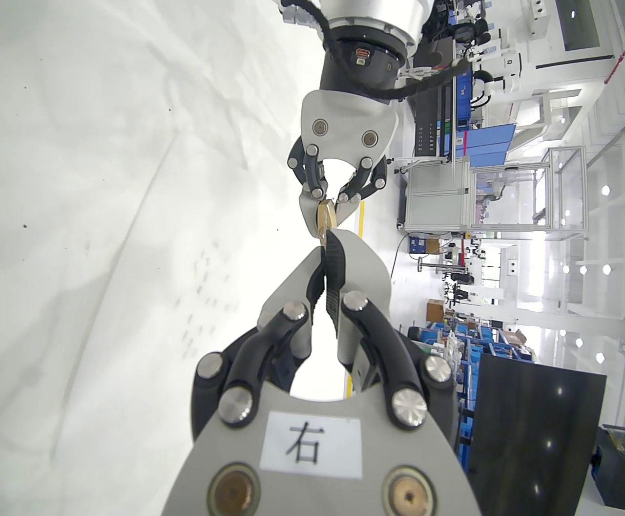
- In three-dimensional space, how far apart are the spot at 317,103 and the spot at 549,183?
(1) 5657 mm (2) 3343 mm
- 2
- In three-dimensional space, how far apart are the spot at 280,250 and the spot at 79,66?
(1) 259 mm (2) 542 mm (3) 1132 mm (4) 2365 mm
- 1
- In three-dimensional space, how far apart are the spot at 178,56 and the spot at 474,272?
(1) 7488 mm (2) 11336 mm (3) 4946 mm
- 1
